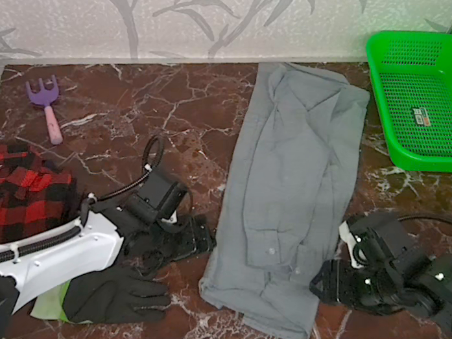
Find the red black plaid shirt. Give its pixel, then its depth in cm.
(10, 186), 92.7 cm
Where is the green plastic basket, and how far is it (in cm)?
(438, 111), 114.4 cm
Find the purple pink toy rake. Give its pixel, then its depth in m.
(45, 96), 1.175 m
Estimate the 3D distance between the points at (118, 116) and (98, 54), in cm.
23.1
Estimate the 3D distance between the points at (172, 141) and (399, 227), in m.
0.56
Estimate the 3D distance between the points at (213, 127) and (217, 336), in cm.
45.7
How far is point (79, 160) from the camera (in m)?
1.06
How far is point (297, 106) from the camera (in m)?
1.12
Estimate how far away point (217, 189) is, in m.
1.01
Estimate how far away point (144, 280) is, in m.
0.88
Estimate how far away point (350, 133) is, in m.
1.10
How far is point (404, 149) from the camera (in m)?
0.96
